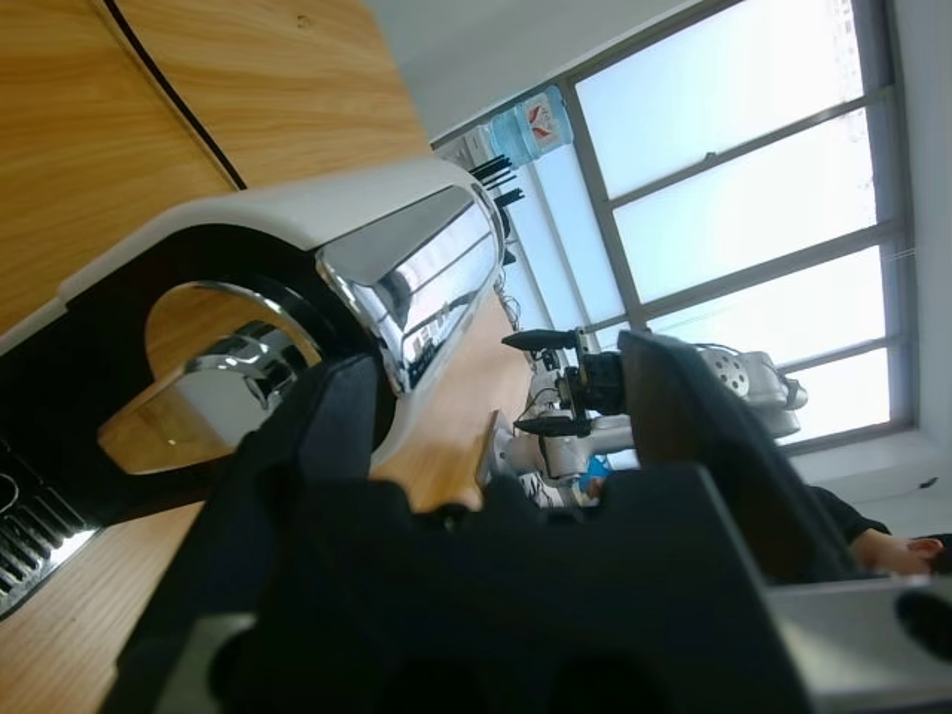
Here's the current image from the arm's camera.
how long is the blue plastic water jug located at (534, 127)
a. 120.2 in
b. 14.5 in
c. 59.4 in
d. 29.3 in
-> b.
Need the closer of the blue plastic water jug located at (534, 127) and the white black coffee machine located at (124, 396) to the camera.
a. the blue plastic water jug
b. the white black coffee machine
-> b.
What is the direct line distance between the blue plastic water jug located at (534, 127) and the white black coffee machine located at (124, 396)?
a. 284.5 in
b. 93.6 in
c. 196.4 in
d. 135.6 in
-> b.
